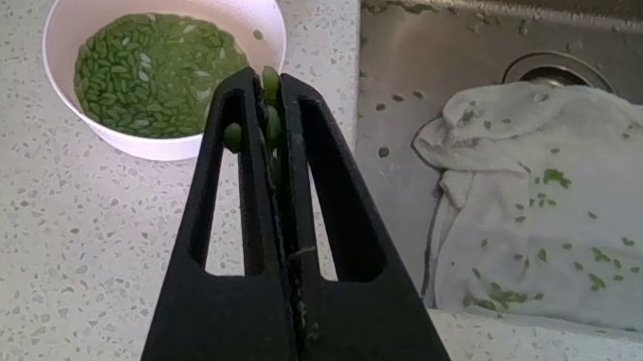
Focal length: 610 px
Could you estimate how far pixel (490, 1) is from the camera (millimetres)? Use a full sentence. The camera sees pixel (490, 1) at a depth of 651 millimetres.
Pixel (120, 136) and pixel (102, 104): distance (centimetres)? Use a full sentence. Taking depth into account, pixel (120, 136) and pixel (102, 104) are 4.6 centimetres apart.
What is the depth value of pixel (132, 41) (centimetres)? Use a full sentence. Measured from the camera, pixel (132, 41) is 32.1 centimetres away.
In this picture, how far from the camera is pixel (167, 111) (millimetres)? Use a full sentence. Measured from the camera, pixel (167, 111) is 308 millimetres away.
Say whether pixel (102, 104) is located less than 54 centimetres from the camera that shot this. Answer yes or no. Yes.
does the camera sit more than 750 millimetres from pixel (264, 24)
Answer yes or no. No.
